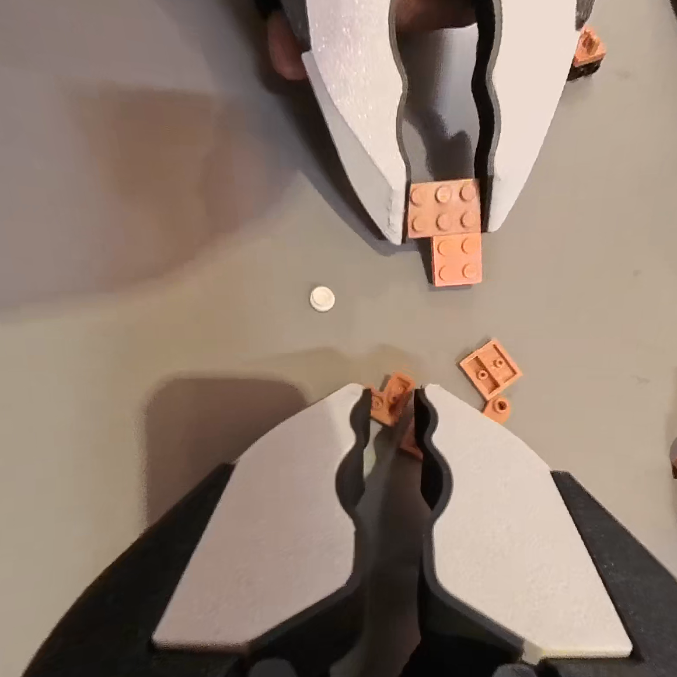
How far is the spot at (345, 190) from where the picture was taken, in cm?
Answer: 18.3
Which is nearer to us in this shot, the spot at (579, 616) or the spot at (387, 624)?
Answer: spot at (579, 616)
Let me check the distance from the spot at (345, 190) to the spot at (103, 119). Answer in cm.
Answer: 8.3
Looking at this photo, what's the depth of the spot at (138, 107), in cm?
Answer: 18.7
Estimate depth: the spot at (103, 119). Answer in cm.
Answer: 18.4
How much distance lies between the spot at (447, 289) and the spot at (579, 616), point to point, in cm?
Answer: 12.5
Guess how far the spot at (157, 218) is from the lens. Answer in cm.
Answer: 17.1
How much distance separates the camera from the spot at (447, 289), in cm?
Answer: 17.0
